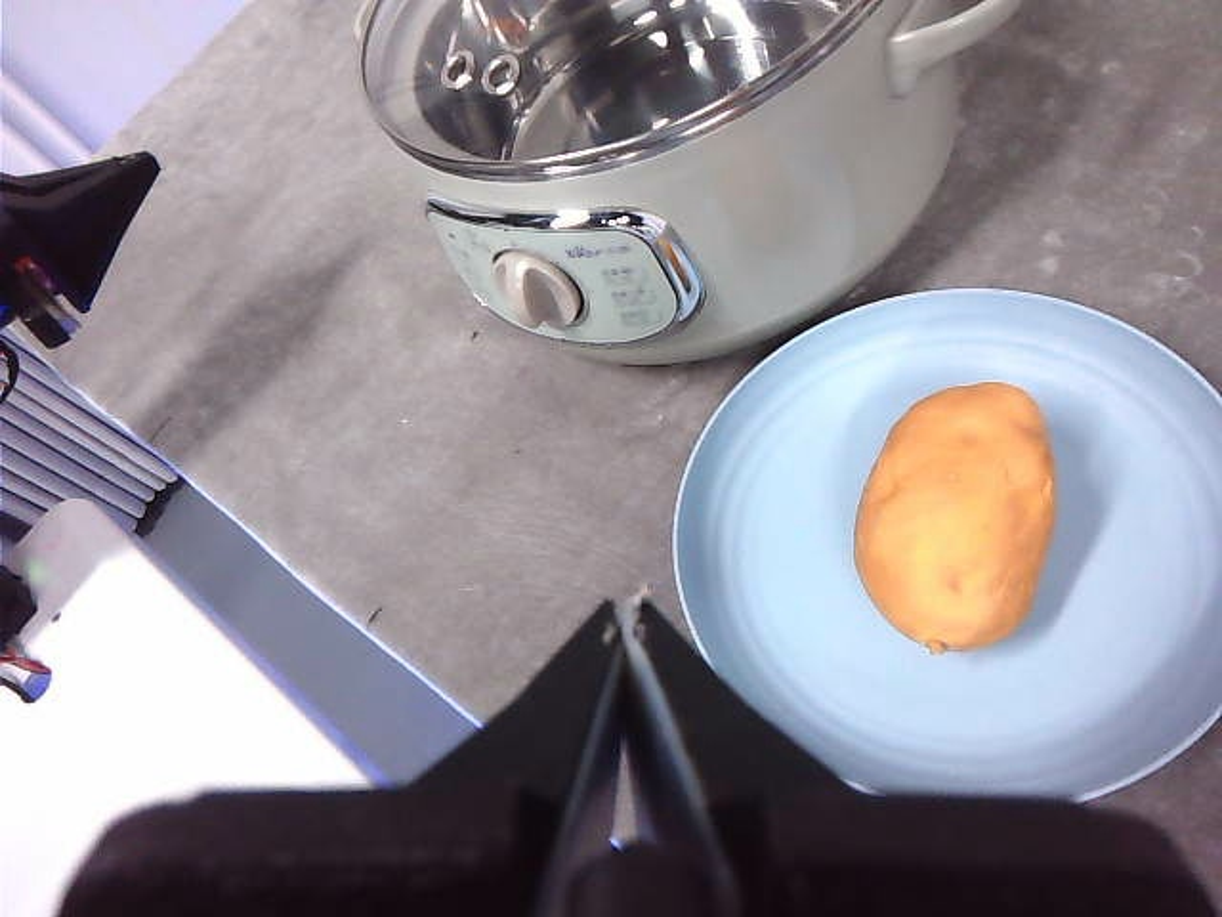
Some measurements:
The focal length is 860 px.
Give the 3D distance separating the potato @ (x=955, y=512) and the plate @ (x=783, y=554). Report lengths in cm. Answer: 8.5 centimetres
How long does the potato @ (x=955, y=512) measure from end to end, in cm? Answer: 8.8 centimetres
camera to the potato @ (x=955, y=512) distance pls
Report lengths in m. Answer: 0.269 metres
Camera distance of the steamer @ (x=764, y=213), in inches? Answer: 12.5 inches
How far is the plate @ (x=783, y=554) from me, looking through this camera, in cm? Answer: 34.2 centimetres
